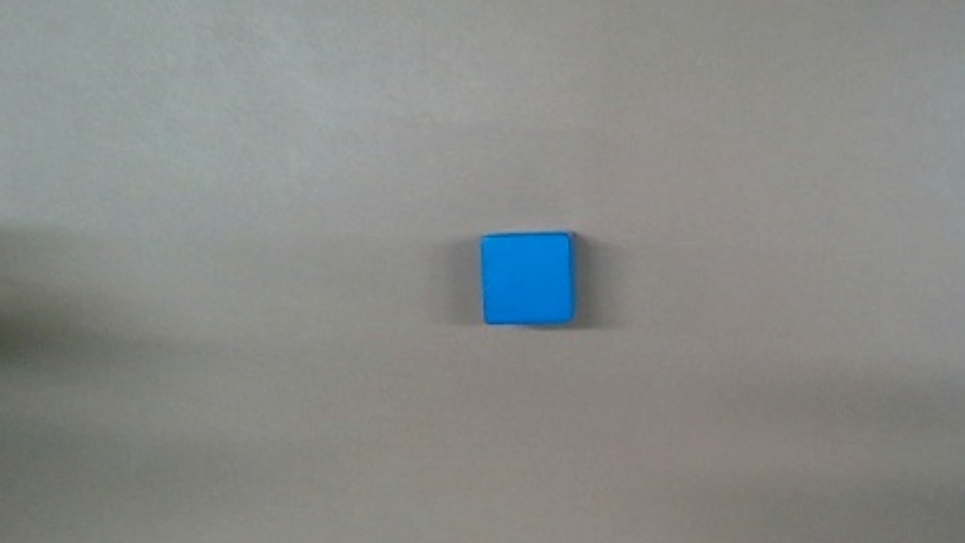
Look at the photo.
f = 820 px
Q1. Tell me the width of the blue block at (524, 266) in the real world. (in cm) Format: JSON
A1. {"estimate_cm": 5.2}

